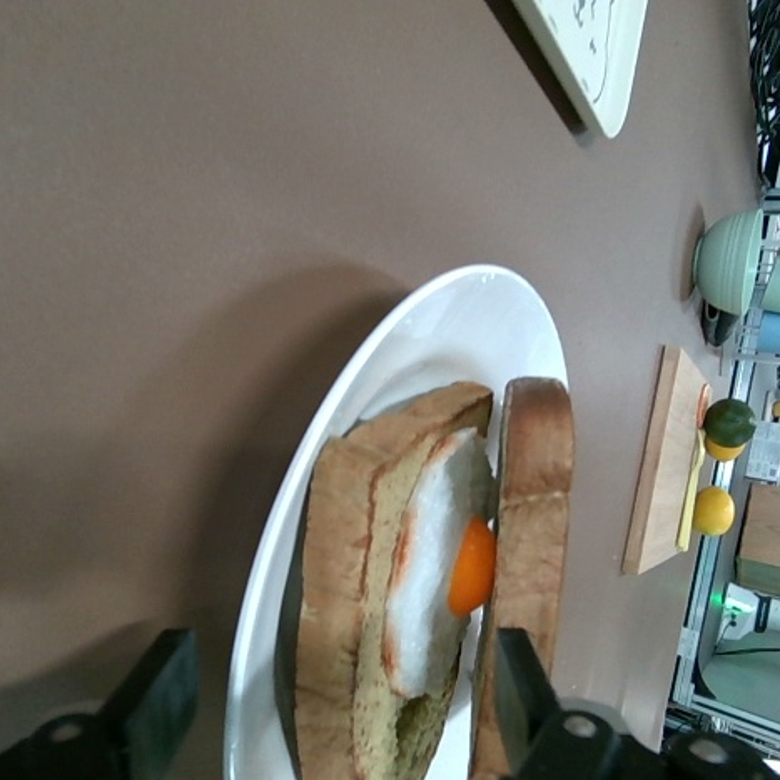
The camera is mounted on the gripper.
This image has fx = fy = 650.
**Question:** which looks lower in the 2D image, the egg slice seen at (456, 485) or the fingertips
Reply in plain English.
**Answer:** The fingertips are lower in the 2D image.

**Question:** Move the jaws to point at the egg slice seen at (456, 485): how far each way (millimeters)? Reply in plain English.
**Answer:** For a straight-on approach to the egg slice seen at (456, 485), shift the end effector 33 millimeters right and 34 millimeters up.

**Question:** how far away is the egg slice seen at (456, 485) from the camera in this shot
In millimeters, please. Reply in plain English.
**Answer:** The camera is separated from the egg slice seen at (456, 485) by 207 millimeters.

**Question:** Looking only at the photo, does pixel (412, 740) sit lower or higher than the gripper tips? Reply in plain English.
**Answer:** In the photo, pixel (412, 740) appears lower than the gripper tips.

